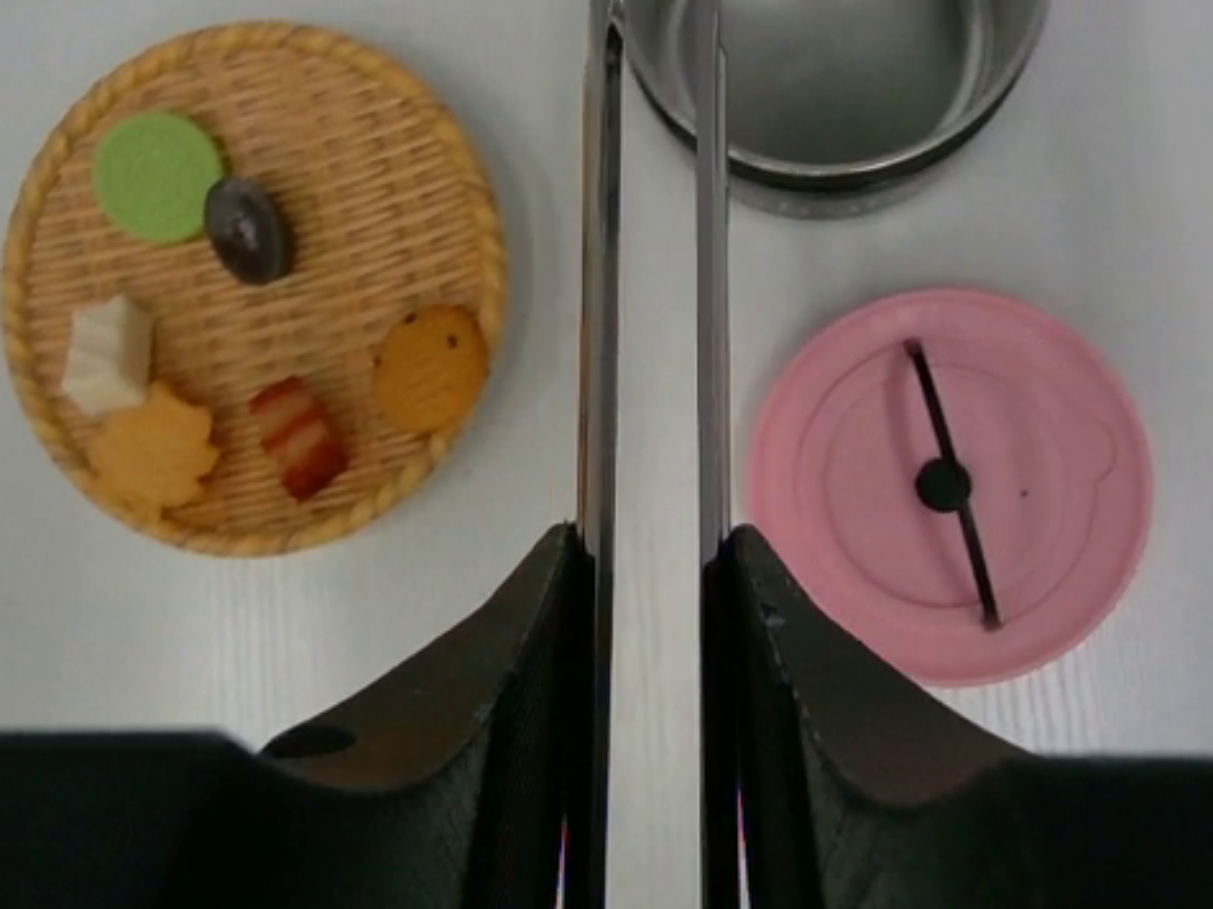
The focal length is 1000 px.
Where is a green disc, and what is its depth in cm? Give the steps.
Position in the image: (159, 177)
Edge pixels: (129, 232), (180, 115)
Apparent size = sqrt((180 - 129)^2 + (232 - 115)^2) = 128 px
Actual size ≈ 4.3 cm
Depth = focal length * actual size / apparent size = 1000 * 4.3 / 128 = 33.6 cm
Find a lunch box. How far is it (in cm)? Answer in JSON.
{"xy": [843, 1], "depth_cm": 32.8}
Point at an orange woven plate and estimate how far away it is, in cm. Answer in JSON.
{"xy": [269, 39], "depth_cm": 33.1}
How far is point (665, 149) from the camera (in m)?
0.337
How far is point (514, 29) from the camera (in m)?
0.344
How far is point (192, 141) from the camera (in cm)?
33.4
